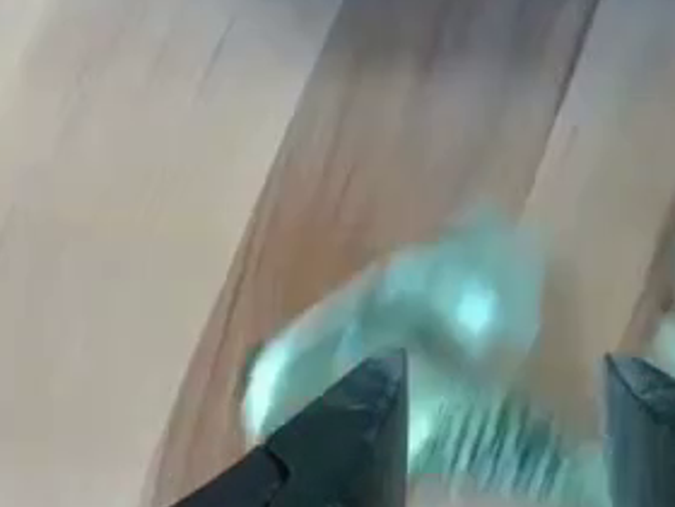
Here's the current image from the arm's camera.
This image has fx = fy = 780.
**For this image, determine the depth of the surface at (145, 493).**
Around 12.8 centimetres

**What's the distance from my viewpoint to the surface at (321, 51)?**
Around 13.2 centimetres

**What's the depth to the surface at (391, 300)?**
Around 12.2 centimetres

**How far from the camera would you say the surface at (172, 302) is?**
Around 12.9 centimetres

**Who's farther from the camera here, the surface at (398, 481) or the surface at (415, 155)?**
The surface at (415, 155)

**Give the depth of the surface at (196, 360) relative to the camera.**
Around 12.9 centimetres

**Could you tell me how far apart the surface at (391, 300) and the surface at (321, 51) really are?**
Around 4.4 centimetres

